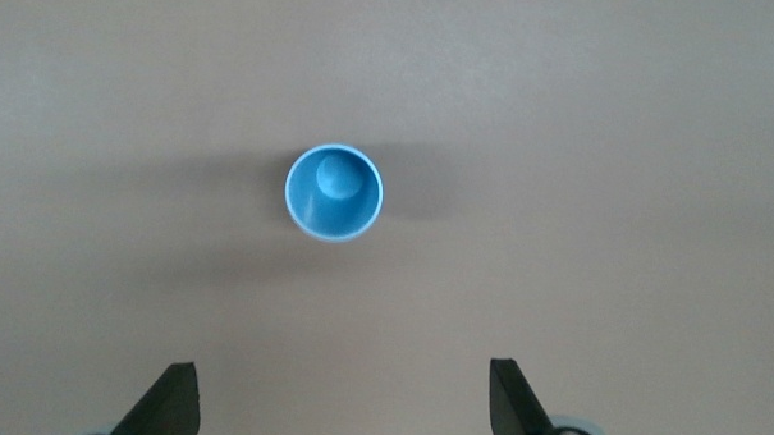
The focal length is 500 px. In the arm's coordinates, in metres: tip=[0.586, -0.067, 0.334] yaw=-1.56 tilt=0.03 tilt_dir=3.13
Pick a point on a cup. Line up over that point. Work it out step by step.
Cup: at (335, 192)
Spot straight below the gripper: (361, 209)
Error right in the image ≈ -0.027 m
Error up in the image ≈ 0.009 m
Image right, in the arm's axes = (cos(yaw), sin(yaw)) = (cos(-1.56), sin(-1.56)) = (0.011, -1.000)
Image up, in the arm's axes = (-sin(yaw), cos(yaw)) = (1.000, 0.011)
Move = error right × image right + error up × image up = -0.027 × (0.011, -1.000) + 0.009 × (1.000, 0.011) = (0.009, 0.027) m
New position = tip + move = (0.586, -0.067) + (0.009, 0.027) = (0.595, -0.040) m
Length of the move = √(0.009² + 0.027²) = 0.028 m
Lined up before the move (within 0.02 m)? 0.028 ≥ 0.02, so no
